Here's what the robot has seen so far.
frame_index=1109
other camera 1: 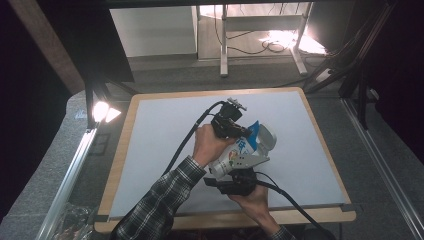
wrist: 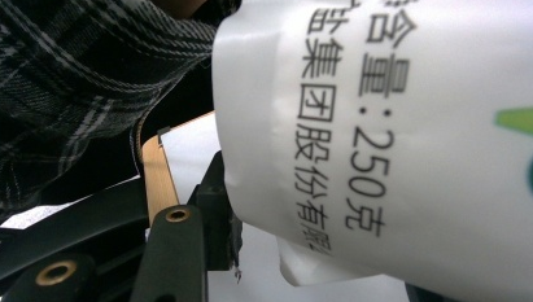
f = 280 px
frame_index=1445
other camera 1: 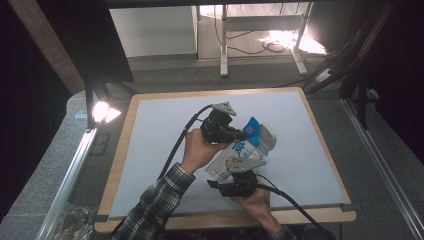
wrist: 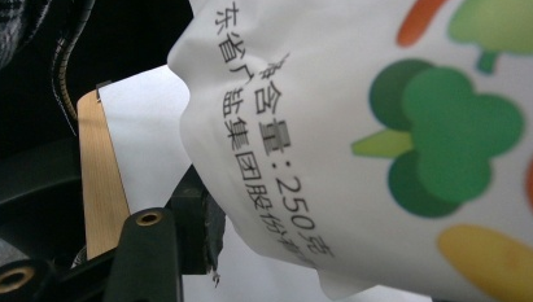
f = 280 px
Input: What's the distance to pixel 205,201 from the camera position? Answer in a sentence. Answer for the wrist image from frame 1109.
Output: The distance from the camera to pixel 205,201 comes out to 3.5 inches.
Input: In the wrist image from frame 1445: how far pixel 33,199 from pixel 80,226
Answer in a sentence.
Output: In the real scene, pixel 33,199 and pixel 80,226 are separated by 2.5 inches, point to point.
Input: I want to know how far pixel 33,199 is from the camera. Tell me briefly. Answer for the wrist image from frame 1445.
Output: Pixel 33,199 lies at roughly 11.3 inches from the camera.
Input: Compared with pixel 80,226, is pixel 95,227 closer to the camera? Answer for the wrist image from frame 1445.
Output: yep
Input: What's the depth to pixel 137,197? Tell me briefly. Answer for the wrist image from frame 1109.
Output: The z-distance from the camera to pixel 137,197 is 14.2 inches.
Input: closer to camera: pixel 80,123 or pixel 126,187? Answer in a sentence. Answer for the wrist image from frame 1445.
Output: From the camera's viewpoint, the closer of pixel 80,123 and pixel 126,187 is pixel 126,187.
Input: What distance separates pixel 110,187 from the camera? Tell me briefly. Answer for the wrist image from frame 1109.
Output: Pixel 110,187 lies at roughly 16.3 inches from the camera.
